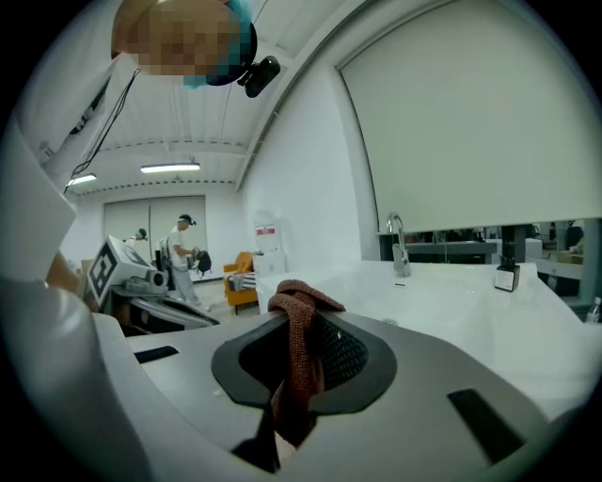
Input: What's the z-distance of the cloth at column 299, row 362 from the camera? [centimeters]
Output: 8 cm from the camera.
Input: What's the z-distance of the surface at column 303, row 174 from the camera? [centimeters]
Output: 119 cm from the camera.
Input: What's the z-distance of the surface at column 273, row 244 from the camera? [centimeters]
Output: 151 cm from the camera.
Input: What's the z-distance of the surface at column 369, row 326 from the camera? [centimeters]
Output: 7 cm from the camera.
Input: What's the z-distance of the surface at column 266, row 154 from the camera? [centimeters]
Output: 193 cm from the camera.
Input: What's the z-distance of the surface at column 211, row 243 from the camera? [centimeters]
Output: 353 cm from the camera.
